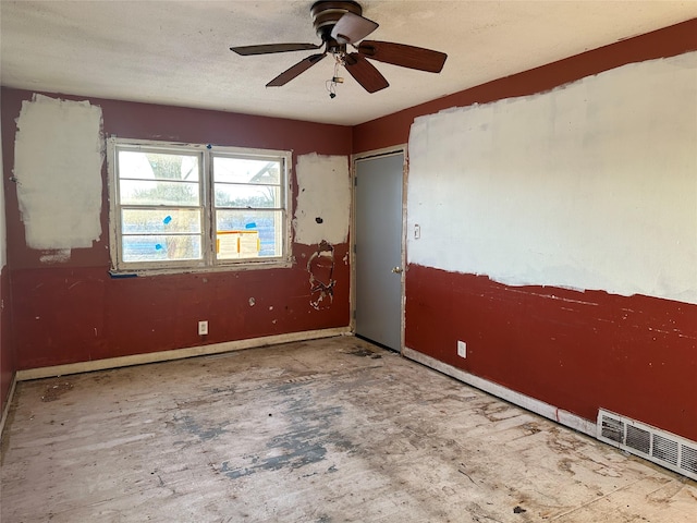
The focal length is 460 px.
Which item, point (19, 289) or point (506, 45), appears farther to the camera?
point (19, 289)

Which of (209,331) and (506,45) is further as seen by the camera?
(209,331)

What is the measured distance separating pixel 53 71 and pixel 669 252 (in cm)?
415

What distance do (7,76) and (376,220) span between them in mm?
3374

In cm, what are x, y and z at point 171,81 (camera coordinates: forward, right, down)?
(347, -135, -137)

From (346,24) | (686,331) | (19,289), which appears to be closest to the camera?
(346,24)

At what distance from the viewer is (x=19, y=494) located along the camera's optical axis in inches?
90.0

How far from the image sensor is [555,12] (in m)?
2.31

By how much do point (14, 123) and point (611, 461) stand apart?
16.1 ft

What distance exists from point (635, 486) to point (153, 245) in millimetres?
4115

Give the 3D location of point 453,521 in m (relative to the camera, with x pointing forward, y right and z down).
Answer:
(2.09, 0.48, 1.19)

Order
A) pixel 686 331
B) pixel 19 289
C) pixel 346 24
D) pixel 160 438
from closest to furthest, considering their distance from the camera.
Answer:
pixel 346 24 → pixel 686 331 → pixel 160 438 → pixel 19 289

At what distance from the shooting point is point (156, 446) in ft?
9.15

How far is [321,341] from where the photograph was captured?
513 cm

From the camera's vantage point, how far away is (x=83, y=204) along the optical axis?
4.01 m

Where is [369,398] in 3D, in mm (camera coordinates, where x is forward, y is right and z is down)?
(3533, 165, 1061)

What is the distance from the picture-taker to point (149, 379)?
155 inches

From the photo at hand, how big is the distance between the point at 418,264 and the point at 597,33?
233cm

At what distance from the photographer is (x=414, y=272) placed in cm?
442

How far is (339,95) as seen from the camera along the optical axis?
3.88m

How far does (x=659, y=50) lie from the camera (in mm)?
2500

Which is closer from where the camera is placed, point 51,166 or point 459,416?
point 459,416

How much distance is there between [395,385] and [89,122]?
137 inches
